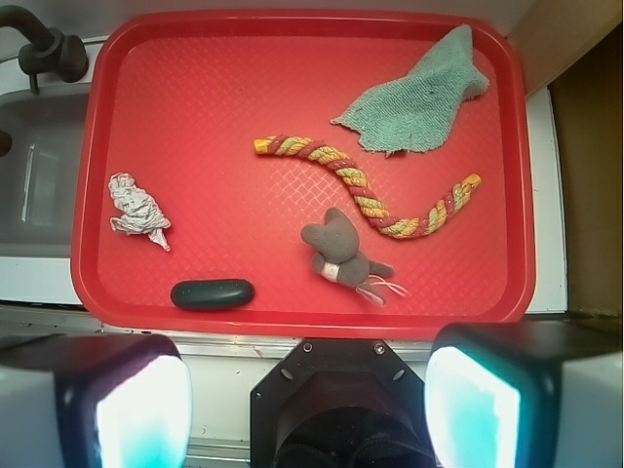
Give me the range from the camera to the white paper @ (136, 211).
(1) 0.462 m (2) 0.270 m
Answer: (2) 0.270 m
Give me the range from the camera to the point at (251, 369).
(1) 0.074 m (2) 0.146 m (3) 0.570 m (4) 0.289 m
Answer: (4) 0.289 m
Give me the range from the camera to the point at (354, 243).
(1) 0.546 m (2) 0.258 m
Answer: (2) 0.258 m
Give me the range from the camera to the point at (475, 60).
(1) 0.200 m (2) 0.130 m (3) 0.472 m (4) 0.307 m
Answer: (4) 0.307 m
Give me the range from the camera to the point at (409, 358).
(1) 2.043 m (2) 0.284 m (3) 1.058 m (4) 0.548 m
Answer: (2) 0.284 m
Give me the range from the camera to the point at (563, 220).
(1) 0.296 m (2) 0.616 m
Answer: (1) 0.296 m
